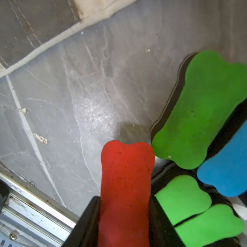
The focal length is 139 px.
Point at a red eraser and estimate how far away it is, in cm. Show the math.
Location: (126, 171)
Endpoints: (100, 193), (150, 194)
Size in the image = sqrt((150 - 100)**2 + (194 - 193)**2) = 50 px
Physical size ~ 3.2 cm
Depth = focal length * physical size / size in the image = 139 * 3.2 / 50 = 8.9 cm
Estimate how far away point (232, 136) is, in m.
0.093
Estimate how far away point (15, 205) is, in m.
0.170
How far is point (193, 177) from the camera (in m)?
0.107
